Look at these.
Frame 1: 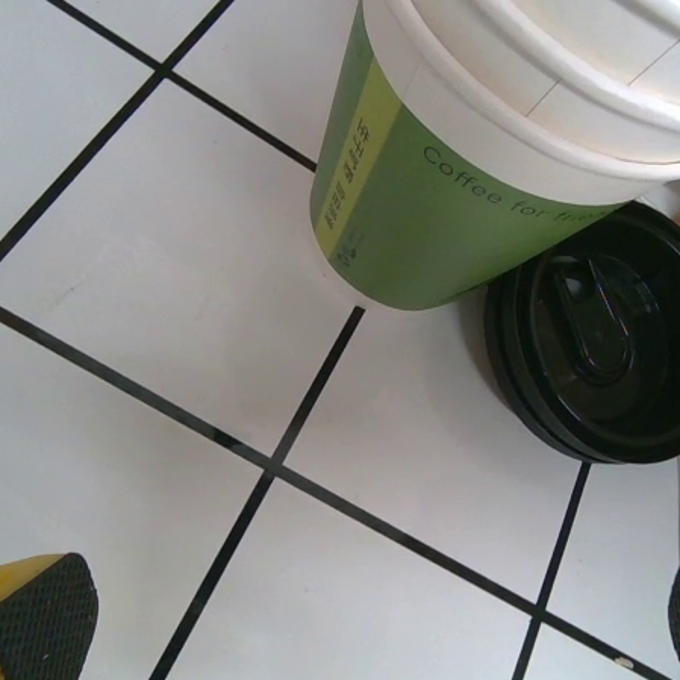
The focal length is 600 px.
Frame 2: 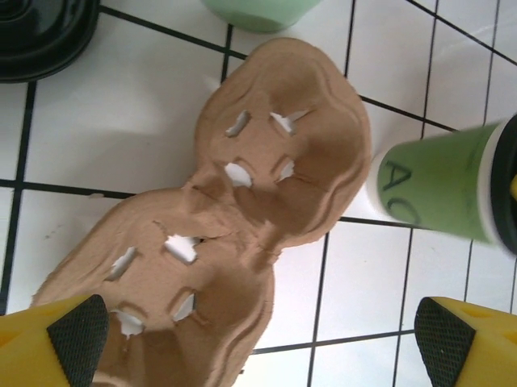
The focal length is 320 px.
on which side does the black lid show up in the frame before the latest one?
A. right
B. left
A.
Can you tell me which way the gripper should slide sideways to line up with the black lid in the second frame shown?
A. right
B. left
A.
